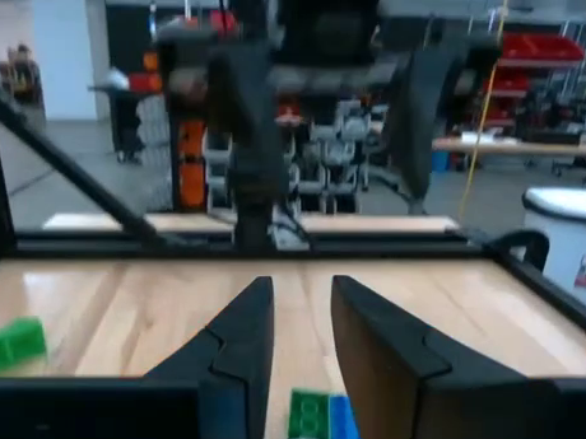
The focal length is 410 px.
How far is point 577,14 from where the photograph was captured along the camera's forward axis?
427.7cm

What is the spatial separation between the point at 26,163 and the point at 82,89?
1500 mm

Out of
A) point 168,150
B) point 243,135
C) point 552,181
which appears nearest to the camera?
point 243,135

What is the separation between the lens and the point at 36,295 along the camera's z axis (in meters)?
0.47

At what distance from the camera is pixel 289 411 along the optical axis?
34.2 cm

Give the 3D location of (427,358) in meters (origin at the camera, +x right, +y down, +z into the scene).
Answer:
(0.020, 0.021, 0.064)

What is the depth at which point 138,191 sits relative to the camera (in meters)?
2.94

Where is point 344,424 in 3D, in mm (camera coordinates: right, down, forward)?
(38, 152, 307)

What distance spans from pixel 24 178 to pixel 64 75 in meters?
1.97

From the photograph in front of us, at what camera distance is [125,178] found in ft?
10.47

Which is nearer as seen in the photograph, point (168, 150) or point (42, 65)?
point (168, 150)

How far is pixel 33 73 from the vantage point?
4728 millimetres

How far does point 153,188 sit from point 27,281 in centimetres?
228.8

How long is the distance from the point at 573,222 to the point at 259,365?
81.14 inches

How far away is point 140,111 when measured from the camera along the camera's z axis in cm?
247.9

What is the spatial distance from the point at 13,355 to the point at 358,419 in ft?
1.30

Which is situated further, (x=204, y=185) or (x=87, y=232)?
(x=204, y=185)

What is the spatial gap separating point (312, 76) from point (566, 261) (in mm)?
2002

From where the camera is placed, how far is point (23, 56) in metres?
4.65

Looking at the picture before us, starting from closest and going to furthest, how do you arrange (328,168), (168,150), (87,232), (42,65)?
(87,232)
(328,168)
(168,150)
(42,65)

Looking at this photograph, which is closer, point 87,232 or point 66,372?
point 66,372

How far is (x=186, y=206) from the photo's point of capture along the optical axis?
263.5 cm

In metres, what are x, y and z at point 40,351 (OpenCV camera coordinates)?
(-0.244, 0.128, 0.375)
